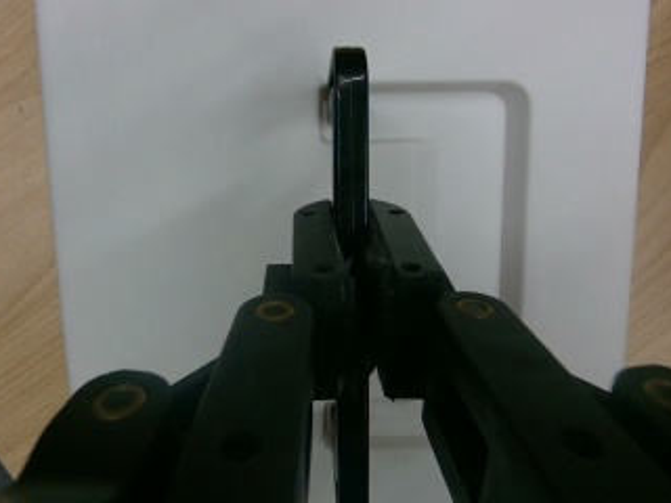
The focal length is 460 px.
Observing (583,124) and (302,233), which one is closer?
(302,233)

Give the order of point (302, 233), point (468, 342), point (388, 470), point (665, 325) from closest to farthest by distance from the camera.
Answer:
1. point (468, 342)
2. point (302, 233)
3. point (388, 470)
4. point (665, 325)

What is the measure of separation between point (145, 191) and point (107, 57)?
5.0 centimetres

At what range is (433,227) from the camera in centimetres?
17.8

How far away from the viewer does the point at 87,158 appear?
0.543 feet

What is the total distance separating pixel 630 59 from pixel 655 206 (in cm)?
6.3

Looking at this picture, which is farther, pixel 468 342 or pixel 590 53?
pixel 590 53

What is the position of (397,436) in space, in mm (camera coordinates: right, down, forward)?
(23, 69, 168)

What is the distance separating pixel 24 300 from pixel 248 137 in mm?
115

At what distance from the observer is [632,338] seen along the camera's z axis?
0.20 m

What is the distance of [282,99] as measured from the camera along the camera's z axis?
0.535 feet

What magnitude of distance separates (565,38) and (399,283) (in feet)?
0.48

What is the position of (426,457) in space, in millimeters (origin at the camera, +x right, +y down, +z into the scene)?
(34, 77, 171)

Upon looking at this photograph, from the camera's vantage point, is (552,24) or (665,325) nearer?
(552,24)

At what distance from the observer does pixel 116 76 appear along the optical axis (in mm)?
161

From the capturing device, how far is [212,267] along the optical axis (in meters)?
0.17

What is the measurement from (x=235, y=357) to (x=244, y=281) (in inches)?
4.29

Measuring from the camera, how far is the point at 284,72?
0.531 feet

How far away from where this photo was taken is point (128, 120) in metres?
0.16

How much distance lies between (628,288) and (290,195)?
0.15 meters

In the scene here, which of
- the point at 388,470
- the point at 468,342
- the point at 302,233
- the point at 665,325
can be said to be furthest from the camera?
the point at 665,325

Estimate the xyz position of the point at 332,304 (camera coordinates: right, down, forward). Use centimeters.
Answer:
(-0.1, 1.0, 8.4)

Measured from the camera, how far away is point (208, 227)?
6.67 inches
